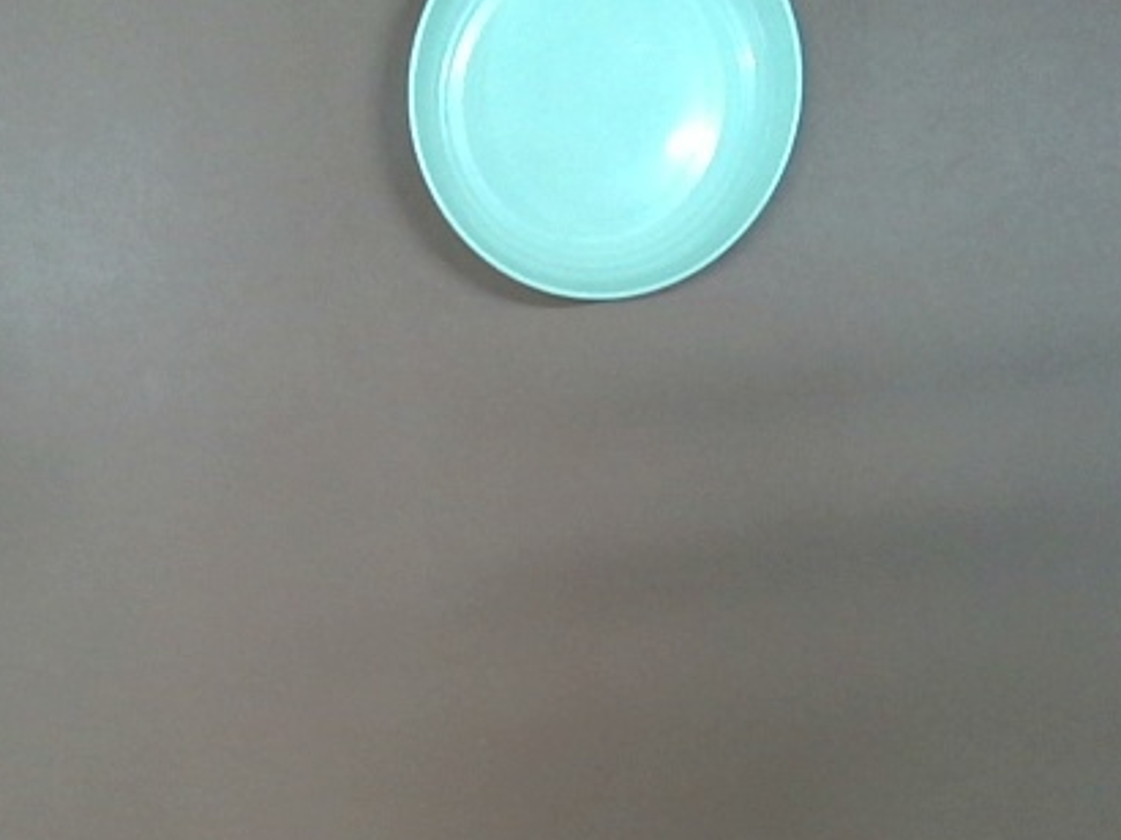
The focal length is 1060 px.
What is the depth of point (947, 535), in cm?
61.5
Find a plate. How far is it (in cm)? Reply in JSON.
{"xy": [606, 61], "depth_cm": 54.2}
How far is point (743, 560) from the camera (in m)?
0.614
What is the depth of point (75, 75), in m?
0.537
